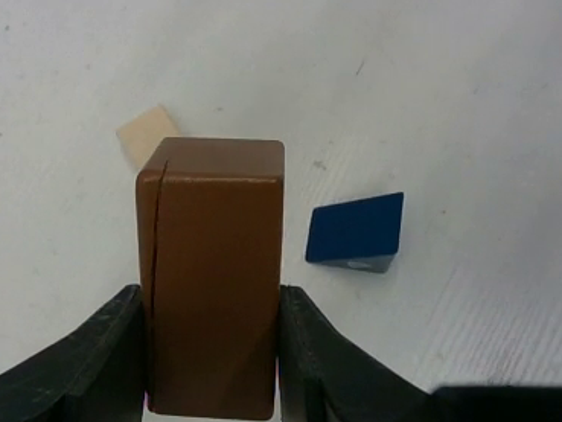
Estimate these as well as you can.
quick check: the spot at [361, 357] or the spot at [101, 40] closer to cam? Return JSON. Answer: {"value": "spot at [361, 357]"}
the depth at the spot at [107, 294], in centimetres? Return JSON. Answer: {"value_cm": 30.5}
Would the spot at [171, 9] be more than 80 centimeters from the camera in this shot? Return JSON. Answer: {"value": false}
How far does the camera sit from the spot at [46, 73], in centimetres? Return JSON. Answer: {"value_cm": 35.6}
Tell me how far it is between the spot at [352, 244] and the spot at [171, 9]. Measure in centimetres. Return JSON. Answer: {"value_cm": 19.0}
Determine the distance from the spot at [107, 294] to the spot at [46, 73]. Measure in centimetres. Return JSON. Answer: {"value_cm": 14.7}
From the camera, how far is the spot at [352, 244], in centimetres? Return JSON. Answer: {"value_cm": 29.6}
